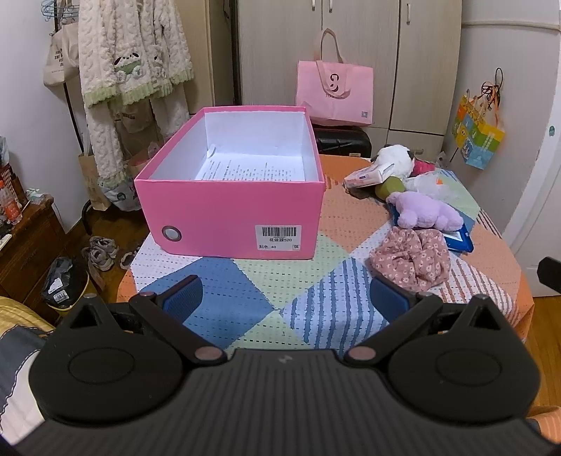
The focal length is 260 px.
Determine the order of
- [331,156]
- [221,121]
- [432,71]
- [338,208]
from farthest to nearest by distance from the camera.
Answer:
[432,71]
[331,156]
[221,121]
[338,208]

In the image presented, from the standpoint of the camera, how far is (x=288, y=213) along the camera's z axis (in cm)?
26.9

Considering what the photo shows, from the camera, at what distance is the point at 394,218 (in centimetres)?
36.5

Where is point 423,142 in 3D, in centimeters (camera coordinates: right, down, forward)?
(73.8, -39.0, 119.8)

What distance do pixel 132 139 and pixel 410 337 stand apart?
1588 mm

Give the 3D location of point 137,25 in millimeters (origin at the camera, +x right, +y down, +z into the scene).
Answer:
(-550, -722, 675)

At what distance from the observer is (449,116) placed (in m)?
1.094

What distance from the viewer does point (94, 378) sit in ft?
0.134

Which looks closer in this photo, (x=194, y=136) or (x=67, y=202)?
(x=194, y=136)

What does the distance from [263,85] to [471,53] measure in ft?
3.369

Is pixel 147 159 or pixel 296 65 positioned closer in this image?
pixel 296 65

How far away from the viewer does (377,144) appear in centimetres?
121.9

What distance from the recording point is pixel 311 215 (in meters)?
0.272

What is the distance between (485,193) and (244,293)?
1.067 metres

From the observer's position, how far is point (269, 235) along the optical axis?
0.946 ft

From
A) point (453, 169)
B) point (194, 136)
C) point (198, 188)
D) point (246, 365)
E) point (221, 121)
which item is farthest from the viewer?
point (453, 169)

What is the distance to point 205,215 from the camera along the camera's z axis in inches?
10.78

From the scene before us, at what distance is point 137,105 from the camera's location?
112.4 cm

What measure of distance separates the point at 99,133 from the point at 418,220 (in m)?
1.008

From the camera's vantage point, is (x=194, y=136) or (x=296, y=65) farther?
(x=296, y=65)

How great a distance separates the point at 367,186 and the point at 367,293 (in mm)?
193

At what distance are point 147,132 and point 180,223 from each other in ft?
4.120

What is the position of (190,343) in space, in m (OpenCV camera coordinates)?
(-0.026, 0.036, 0.064)
